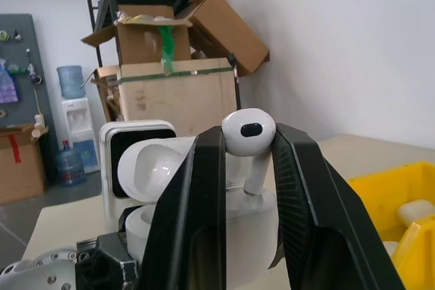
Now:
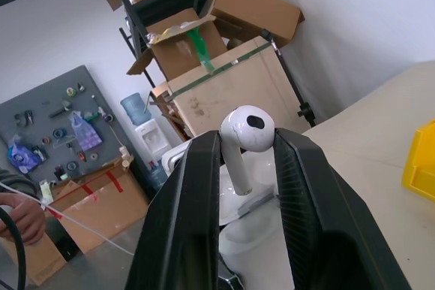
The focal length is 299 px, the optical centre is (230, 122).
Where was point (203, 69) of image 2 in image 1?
[161, 67]
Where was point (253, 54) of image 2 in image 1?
[213, 72]
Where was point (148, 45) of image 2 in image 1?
[115, 22]
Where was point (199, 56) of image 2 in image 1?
[162, 53]
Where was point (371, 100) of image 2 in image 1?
hidden
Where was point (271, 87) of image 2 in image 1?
[218, 109]
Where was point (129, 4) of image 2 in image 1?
out of view
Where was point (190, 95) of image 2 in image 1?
[138, 86]
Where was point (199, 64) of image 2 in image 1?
[158, 61]
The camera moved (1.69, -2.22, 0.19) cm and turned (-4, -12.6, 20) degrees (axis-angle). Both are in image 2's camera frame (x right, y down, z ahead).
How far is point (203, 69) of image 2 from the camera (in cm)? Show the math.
In image 1: (161, 67)
Lens distortion: small
Without the rotation = (161, 67) rotated by (4, 12.6, -20) degrees = (208, 63)
Disparity in y = 63 − 69 = -6 px, too small to triangulate
Depth by eye ≈ 107.1 cm
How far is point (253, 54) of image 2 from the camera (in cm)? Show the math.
In image 1: (213, 72)
Lens distortion: small
Without the rotation = (213, 72) rotated by (4, 12.6, -20) degrees = (258, 48)
Disparity in y = 48 − 54 = -6 px, too small to triangulate
Depth by eye ≈ 111.3 cm
